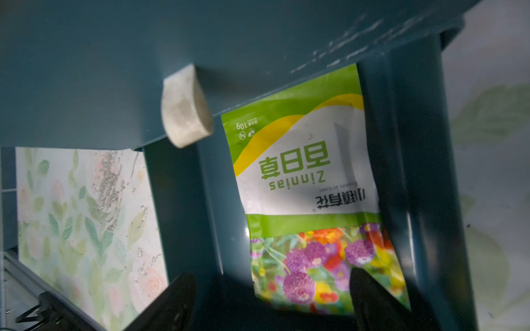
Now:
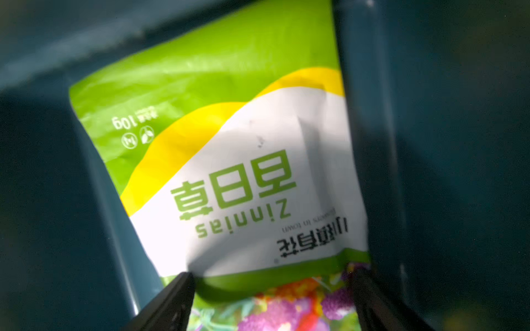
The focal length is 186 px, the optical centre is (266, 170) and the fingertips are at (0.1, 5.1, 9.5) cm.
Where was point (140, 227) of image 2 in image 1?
[240, 183]
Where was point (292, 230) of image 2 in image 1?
[326, 191]
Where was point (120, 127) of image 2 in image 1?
[239, 128]
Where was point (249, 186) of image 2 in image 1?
[302, 161]
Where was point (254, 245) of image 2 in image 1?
[301, 198]
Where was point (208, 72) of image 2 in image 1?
[286, 99]
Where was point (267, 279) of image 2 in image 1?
[307, 222]
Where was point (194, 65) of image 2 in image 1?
[279, 96]
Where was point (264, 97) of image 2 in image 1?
[315, 111]
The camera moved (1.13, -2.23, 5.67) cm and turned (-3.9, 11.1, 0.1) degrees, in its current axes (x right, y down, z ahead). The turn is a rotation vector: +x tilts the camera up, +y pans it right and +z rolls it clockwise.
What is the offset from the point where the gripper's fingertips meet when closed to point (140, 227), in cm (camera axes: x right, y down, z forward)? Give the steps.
Same point in image 1: (240, 183)
Lens distortion: small
Without the rotation = (240, 183) rotated by (3.9, -11.1, -0.1) degrees = (202, 171)
Disparity in x = 202 - 140 = 62 px
Pixels from centre = 202 - 266 = -64 px
Depth = (focal length * move right - pixels from centre * move ahead) / disparity = (186 * 1.13 - (-64) * 5.67) / 62 = (210.18 - (-362.88)) / 62 = 573.06 / 62 = 9.2 cm
Right of the camera = (x - centre x) * depth / focal length = (140 - 266) * 9.2 / 186 = -6.2 cm
Down from the camera = (y - centre y) * depth / focal length = (227 - 170) * 9.2 / 186 = 2.8 cm
From the fingertips = (right, down, depth) - fingertips = (-6.2, 2.8, 9.2) - (0.1, 5.1, 9.5) = (-6.3, -2.3, -0.3) cm
If I closed now, would that point be between the fingertips? no
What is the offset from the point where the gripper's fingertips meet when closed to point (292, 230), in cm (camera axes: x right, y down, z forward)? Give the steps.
Same point in image 1: (326, 191)
Lens distortion: small
Without the rotation = (326, 191) rotated by (3.9, -11.1, -0.1) degrees = (288, 178)
Disparity in y = 178 - 230 = -52 px
Pixels from centre = 178 - 170 = 8 px
Depth = (focal length * move down - pixels from centre * move ahead) / disparity = (186 * (-2.23) - 8 * 5.67) / (-52) = (-414.78 - 45.36) / (-52) = -460.14 / (-52) = 8.8 cm
Right of the camera ~ 1.2 cm
Down from the camera ~ 2.6 cm
From the fingertips = (right, down, depth) - fingertips = (1.2, 2.6, 8.8) - (0.1, 5.1, 9.5) = (1.1, -2.5, -0.7) cm
If I closed now, would that point be between the fingertips? no
